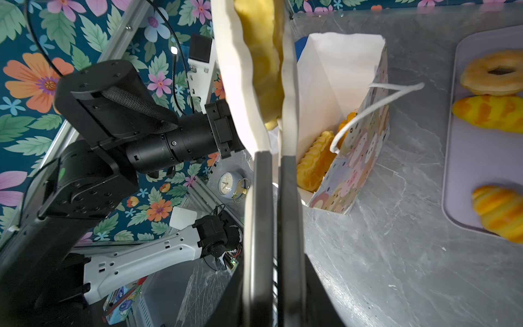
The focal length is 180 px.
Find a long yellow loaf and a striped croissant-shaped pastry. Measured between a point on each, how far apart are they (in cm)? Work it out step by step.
Long yellow loaf: at (487, 111), depth ≈ 32.5 cm
Striped croissant-shaped pastry: at (487, 199), depth ≈ 29.3 cm
Difference across the image ≈ 14.5 cm
Depth difference = 32.5 - 29.3 = 3.2 cm
Straight-line distance = √(difference across the image² + depth difference²) = √(14.5² + 3.2²) = 14.8 cm
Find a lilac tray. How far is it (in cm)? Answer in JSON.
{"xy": [483, 157], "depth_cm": 33.7}
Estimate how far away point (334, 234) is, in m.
0.43
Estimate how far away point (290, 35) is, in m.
0.10
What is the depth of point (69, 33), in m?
0.39
